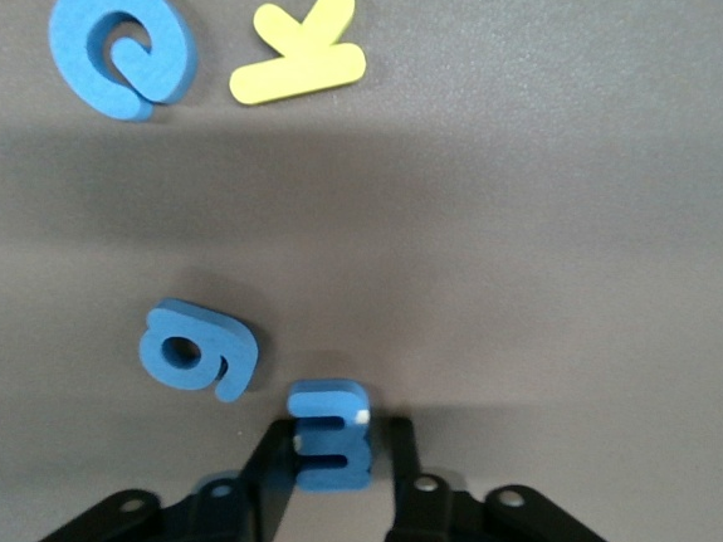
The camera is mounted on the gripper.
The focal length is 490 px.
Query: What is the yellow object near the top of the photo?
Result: It is a yellow letter shaped like a "k".
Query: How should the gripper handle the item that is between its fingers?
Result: It should close its fingers gently on opposite sides of the item and keep it steady while lifting.
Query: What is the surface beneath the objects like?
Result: The objects rest on a plain, greyish surface with soft shadows across it.
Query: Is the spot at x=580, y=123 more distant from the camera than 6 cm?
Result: yes
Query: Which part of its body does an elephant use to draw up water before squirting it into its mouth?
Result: An elephant uses its trunk to draw up water.
